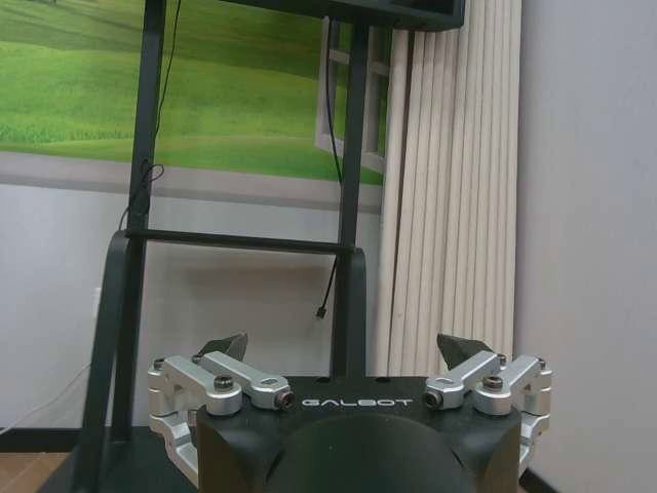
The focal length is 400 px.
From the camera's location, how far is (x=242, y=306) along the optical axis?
1.115 meters

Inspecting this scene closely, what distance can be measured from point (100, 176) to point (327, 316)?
28.67 inches

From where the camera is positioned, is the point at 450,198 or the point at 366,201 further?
the point at 366,201

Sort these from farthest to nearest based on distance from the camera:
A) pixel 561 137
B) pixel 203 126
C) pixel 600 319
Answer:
1. pixel 203 126
2. pixel 561 137
3. pixel 600 319

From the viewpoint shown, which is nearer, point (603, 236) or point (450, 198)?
point (603, 236)

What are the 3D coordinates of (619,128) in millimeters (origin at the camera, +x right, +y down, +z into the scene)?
(611, -249, 820)

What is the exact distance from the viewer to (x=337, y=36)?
1161 mm

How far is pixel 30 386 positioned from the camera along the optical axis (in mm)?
1036

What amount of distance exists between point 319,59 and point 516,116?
57.4 centimetres

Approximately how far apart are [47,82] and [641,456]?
1.580m

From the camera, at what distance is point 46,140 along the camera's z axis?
41.39 inches

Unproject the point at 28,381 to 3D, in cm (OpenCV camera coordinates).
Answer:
(-76.7, 34.3, 103.6)

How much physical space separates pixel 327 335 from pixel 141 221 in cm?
57.7

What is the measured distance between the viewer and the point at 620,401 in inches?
30.65

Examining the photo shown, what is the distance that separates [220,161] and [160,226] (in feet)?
0.789

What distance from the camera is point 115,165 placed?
3.527 feet

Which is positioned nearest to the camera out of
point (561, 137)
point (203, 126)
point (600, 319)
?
point (600, 319)

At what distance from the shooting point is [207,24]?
111.2 centimetres

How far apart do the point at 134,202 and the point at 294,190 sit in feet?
1.362

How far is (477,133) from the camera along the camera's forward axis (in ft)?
3.512

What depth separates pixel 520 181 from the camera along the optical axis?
1109 millimetres

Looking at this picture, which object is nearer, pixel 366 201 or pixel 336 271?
pixel 336 271

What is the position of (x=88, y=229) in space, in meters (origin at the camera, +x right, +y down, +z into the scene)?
(-0.624, -0.054, 1.063)
